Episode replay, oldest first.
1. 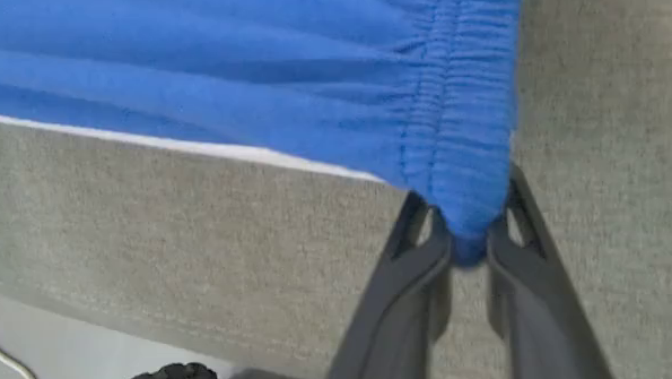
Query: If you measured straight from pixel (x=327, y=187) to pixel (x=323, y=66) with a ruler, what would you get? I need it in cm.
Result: 5 centimetres.
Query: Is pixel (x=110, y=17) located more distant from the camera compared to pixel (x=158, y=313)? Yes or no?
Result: No.
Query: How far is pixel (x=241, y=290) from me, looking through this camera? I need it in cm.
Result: 21 centimetres.
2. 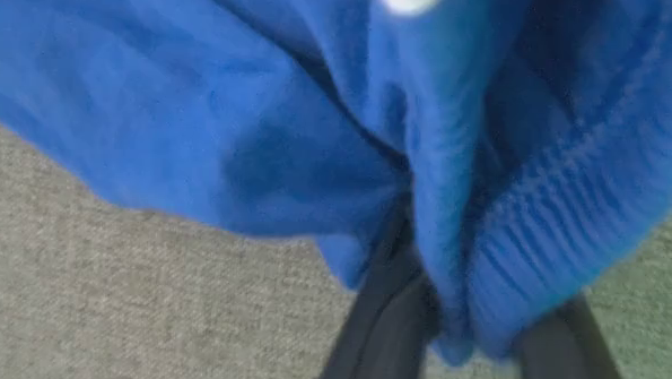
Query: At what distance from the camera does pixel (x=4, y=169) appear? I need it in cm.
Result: 13 centimetres.
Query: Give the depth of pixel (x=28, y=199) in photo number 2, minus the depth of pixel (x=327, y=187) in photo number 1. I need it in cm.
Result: -5 centimetres.
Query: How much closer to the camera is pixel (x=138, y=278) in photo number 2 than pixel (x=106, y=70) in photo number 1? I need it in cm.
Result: 5 centimetres.
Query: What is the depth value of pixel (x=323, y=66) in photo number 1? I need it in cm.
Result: 15 centimetres.
